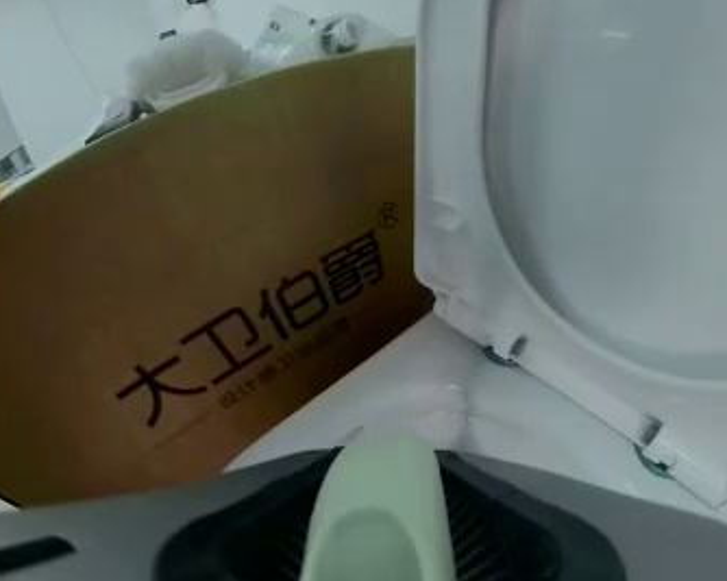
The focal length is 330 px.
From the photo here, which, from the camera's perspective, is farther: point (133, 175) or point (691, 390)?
point (133, 175)

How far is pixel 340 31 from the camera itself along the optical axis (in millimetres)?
330

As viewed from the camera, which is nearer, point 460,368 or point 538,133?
point 538,133

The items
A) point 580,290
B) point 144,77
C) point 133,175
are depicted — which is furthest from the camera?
point 144,77

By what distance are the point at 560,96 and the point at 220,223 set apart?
278 mm

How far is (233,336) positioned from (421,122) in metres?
0.28

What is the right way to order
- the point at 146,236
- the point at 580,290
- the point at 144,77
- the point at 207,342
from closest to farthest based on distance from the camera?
the point at 580,290 → the point at 146,236 → the point at 207,342 → the point at 144,77

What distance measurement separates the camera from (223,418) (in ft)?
1.23

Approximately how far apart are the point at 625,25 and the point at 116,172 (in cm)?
33.4

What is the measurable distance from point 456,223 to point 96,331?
323mm

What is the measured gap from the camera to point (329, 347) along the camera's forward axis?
0.43m

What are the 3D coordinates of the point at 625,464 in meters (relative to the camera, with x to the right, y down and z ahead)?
(0.200, 0.136, 0.189)

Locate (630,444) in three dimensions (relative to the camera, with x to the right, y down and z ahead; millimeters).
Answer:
(207, 123, 195)

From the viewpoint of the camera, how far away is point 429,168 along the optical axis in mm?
246

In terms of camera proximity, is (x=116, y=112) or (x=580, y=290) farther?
(x=116, y=112)

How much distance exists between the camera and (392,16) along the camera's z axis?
46.4cm

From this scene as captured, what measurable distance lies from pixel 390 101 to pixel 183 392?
38.1 centimetres

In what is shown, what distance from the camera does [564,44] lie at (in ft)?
0.45

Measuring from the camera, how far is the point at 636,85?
11.7 centimetres

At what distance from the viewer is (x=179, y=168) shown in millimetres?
241

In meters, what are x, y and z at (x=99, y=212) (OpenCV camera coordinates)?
(-0.205, -0.060, 0.218)

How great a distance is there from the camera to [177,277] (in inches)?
11.09

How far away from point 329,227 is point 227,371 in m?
0.20
